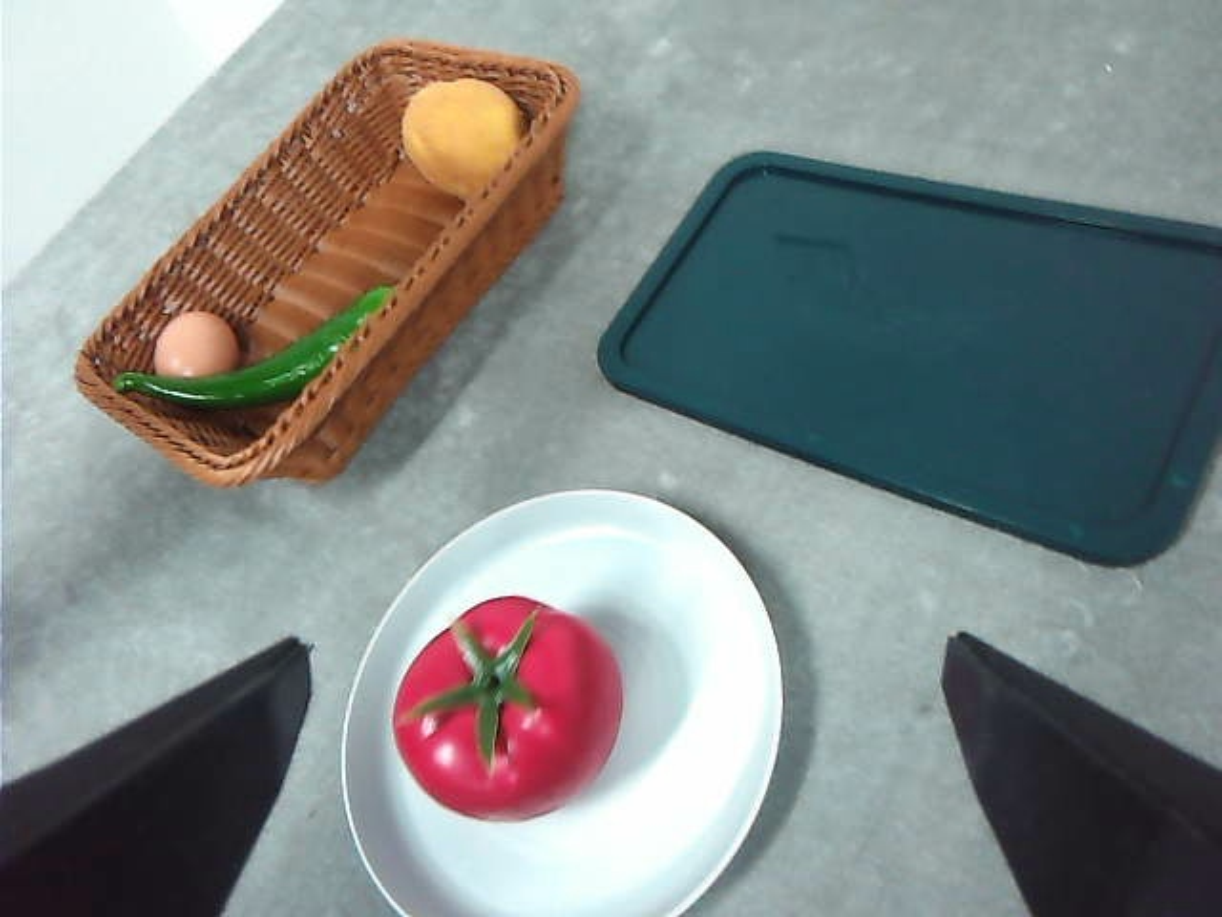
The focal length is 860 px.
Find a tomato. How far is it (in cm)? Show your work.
Location: (510, 702)
Opposite edges: (420, 785), (601, 638)
Span in pixels = √((601 - 420)² + (785 - 638)²) = 233 px
Actual span ≈ 8.0 cm
Depth = focal length · actual span / span in pixels = 860 · 8.0 / 233 = 29.5 cm
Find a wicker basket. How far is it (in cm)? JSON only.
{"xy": [329, 218], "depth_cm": 56.3}
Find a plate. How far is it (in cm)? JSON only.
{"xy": [646, 839], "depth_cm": 31.8}
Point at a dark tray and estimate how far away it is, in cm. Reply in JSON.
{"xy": [999, 358], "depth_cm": 36.8}
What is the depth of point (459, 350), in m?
0.483
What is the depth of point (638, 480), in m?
0.401
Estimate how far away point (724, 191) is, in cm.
47.1
